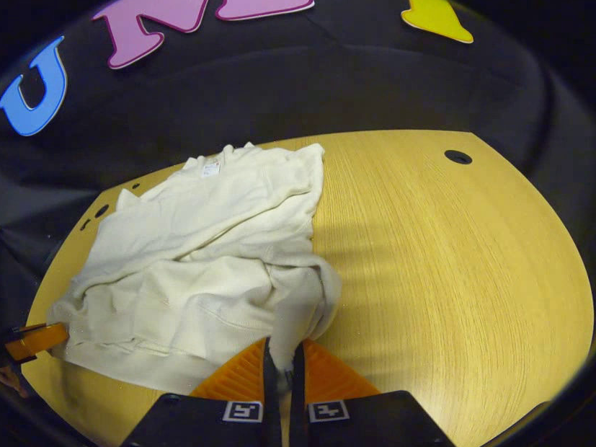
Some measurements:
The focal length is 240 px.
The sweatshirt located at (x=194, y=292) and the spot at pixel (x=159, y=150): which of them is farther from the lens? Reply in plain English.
It's the spot at pixel (x=159, y=150).
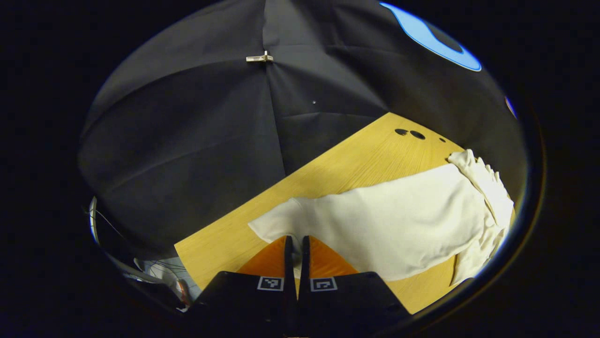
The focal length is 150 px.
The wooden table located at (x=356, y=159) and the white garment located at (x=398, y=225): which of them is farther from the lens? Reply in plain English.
It's the wooden table.
